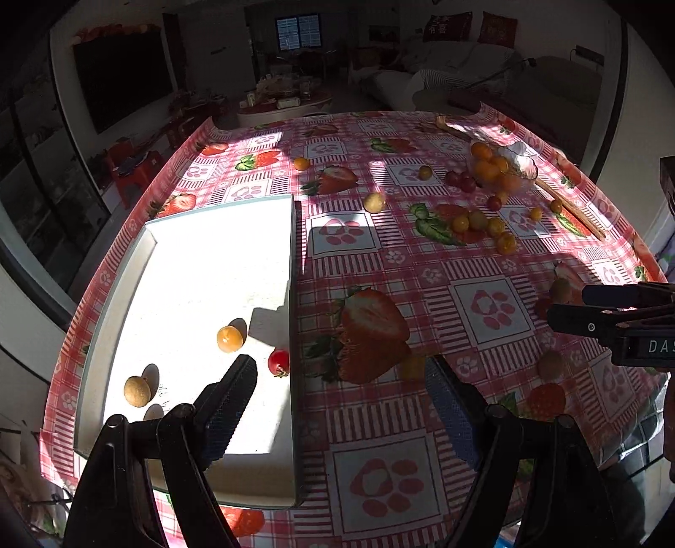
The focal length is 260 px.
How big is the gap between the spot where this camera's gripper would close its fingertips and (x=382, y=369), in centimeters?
6.8

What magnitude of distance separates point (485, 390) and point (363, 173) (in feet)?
1.064

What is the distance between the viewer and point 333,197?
0.319 metres

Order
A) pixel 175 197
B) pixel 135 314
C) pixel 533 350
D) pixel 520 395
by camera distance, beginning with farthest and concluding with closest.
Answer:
pixel 175 197, pixel 135 314, pixel 533 350, pixel 520 395

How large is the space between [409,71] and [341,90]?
109.6cm

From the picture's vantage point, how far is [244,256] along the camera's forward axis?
26.0cm

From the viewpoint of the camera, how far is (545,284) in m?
0.221

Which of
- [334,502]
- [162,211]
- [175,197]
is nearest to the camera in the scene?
[334,502]

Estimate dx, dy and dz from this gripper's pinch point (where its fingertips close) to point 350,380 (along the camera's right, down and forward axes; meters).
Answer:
(0.008, 0.033, 0.050)

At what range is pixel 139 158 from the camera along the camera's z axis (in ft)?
4.583

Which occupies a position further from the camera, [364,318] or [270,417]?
[364,318]

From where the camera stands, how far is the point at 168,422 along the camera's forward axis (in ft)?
0.198

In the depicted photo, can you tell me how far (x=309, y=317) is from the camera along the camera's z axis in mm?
216

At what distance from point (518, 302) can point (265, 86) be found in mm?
2172

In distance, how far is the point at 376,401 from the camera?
0.558 feet

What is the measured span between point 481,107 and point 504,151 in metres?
0.386

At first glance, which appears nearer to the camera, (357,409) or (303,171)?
(357,409)

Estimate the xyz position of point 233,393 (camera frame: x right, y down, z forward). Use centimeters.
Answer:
(-4.0, 3.9, 8.5)

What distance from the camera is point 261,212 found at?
28.5cm

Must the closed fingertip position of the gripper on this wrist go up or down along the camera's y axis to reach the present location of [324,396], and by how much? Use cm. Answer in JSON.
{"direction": "down", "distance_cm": 4.2}

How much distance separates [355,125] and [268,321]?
1.668ft

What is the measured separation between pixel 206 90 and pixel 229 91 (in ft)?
1.664

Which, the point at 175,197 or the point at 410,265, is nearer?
the point at 410,265

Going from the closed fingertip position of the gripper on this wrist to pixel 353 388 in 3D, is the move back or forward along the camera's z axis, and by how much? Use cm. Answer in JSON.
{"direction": "forward", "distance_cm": 4.7}

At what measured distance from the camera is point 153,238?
11.11 inches

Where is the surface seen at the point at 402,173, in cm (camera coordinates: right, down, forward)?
(9.4, -17.1, 35.7)

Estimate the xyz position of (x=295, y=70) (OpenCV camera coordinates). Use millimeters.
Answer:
(-392, -1899, 1654)
